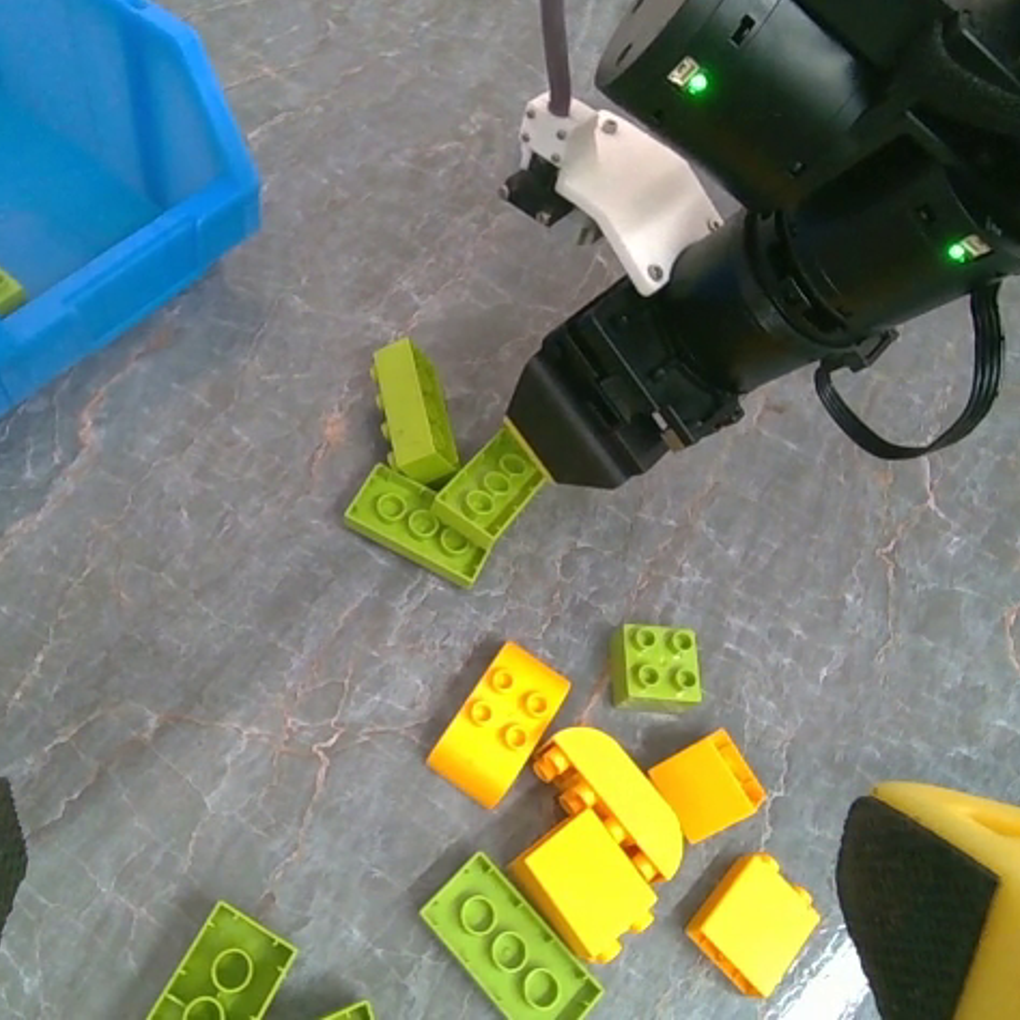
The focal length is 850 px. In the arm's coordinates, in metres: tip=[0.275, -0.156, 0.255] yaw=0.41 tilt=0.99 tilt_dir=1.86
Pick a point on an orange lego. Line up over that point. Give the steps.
Orange lego: pixel (485, 749)
Spot straight below the gripper: (321, 938)
Error right in the picture ≈ 0.057 m
Error up in the picture ≈ 0.064 m
Picture right, in the arm's axes = (cos(yaw), sin(yaw)) = (cos(0.41), sin(0.41)) = (0.917, 0.399)
Picture up, in the arm's axes = (-sin(yaw), cos(yaw)) = (-0.399, 0.917)
Move = error right * picture right + error up * picture up = 0.057 * (0.917, 0.399) + 0.064 * (-0.399, 0.917) = (0.027, 0.081) m
Target = tip + move = (0.275, -0.156) + (0.027, 0.081) = (0.302, -0.075) m
Distance to move = sqrt(0.027^2 + 0.081^2) = 0.085 m
Lined up before the move (within 0.02 m)? 0.085 >= 0.02, so no
